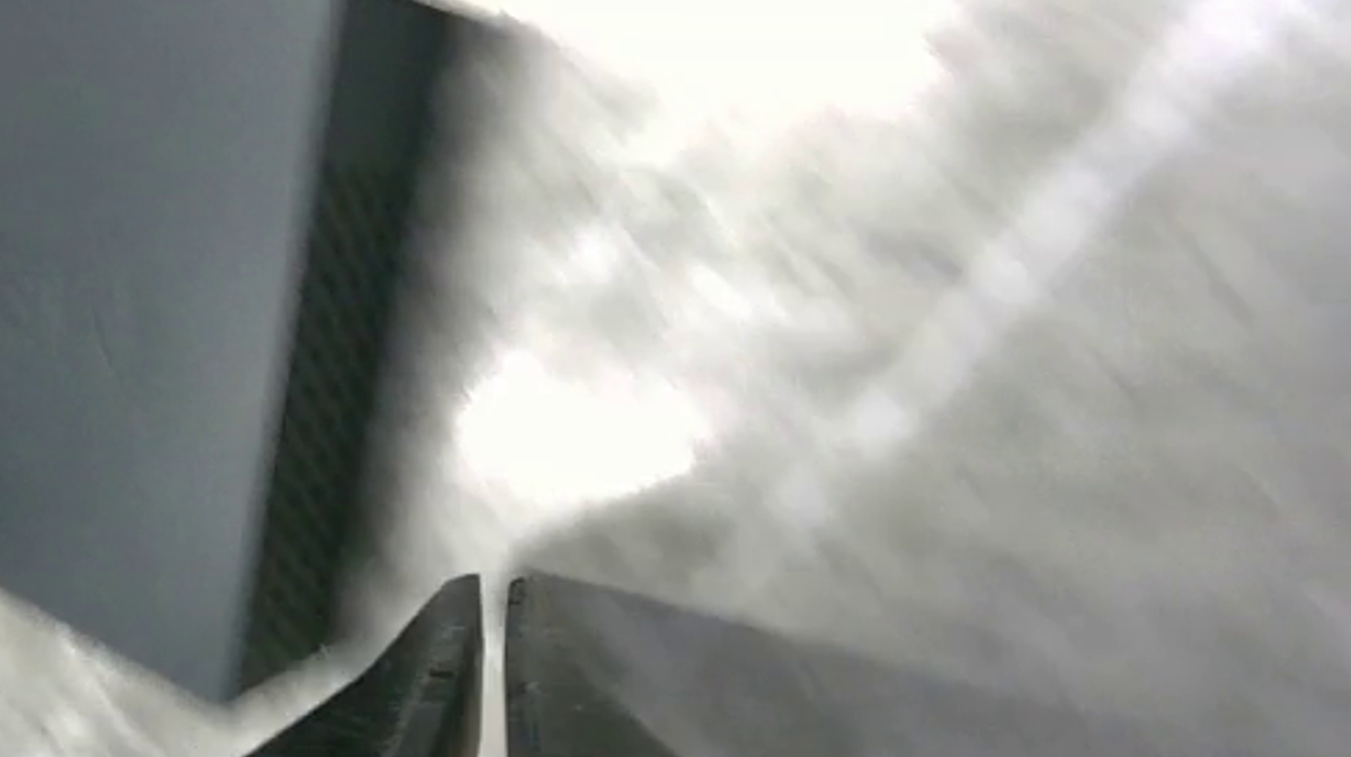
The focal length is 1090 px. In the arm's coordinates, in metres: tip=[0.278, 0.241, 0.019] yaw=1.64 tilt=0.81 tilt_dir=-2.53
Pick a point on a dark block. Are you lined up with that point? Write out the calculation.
Dark block: pixel (18, 203)
Going straight down, the gripper lands at: (517, 595)
Error right in the image ~ -0.062 m
Error up in the image ~ 0.054 m
Image right, in the arm's axes = (cos(yaw), sin(yaw)) = (cos(1.64), sin(1.64)) = (-0.069, 0.998)
Image up, in the arm's axes = (-sin(yaw), cos(yaw)) = (-0.998, -0.069)
Move = error right * image right + error up * image up = -0.062 * (-0.069, 0.998) + 0.054 * (-0.998, -0.069) = (-0.050, -0.066) m
Goal = tip + move = (0.278, 0.241) + (-0.050, -0.066) = (0.228, 0.175) m
Distance to move = sqrt((-0.050)**2 + (-0.066)**2) = 0.083 m
Lined up (within 0.02 m)? 0.083 >= 0.02, so no
